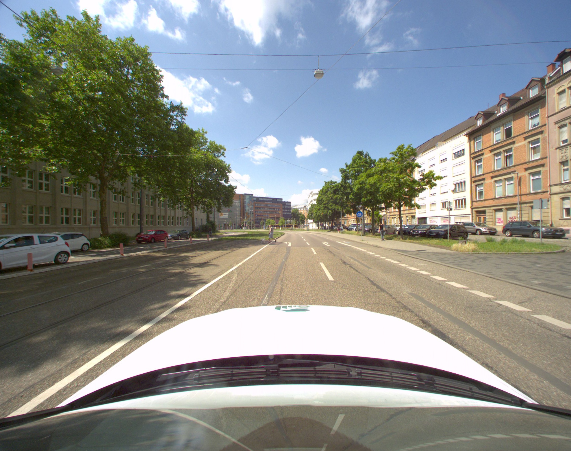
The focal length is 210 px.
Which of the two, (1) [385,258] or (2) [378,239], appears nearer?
(1) [385,258]

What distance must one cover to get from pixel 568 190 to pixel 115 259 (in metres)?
37.3

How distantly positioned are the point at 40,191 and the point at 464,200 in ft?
185

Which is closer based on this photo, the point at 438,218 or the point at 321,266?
the point at 321,266

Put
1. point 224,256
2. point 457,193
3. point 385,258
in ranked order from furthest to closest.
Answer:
point 457,193, point 224,256, point 385,258

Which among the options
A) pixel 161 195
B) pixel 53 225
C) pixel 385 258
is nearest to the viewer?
pixel 385 258

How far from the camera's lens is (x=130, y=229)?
33.6 metres

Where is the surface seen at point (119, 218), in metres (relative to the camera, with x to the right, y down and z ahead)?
(-25.50, -0.85, 32.01)

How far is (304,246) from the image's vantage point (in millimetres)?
16331

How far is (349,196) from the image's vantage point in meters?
26.8

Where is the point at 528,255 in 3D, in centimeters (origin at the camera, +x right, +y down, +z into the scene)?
(1166, 149, 1043)

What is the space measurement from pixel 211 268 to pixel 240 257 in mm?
2943

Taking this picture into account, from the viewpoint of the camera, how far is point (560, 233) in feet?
62.1

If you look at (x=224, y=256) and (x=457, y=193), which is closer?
(x=224, y=256)

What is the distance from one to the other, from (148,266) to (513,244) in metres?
20.4

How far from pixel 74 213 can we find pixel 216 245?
2325 centimetres

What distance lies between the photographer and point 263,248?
1464 centimetres

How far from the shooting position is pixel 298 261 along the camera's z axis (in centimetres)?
931

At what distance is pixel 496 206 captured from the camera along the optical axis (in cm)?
2797

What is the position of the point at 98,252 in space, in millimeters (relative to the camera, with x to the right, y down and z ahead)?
(-13353, 1986, 14945)

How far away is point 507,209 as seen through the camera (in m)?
26.7

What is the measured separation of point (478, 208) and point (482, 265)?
2994 centimetres

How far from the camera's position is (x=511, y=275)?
668 cm
